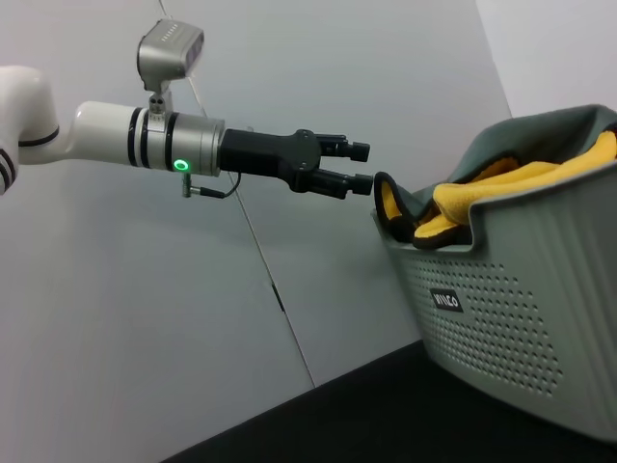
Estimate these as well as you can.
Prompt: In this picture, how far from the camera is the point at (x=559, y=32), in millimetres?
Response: 730 mm

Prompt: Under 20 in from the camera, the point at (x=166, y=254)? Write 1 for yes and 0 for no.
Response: 0

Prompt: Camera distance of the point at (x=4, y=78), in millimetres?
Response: 493 mm

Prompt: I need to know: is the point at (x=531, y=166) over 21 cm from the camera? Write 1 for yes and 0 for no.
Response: 1

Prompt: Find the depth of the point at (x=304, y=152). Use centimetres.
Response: 57.8 cm

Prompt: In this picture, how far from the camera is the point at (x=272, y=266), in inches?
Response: 30.2 in

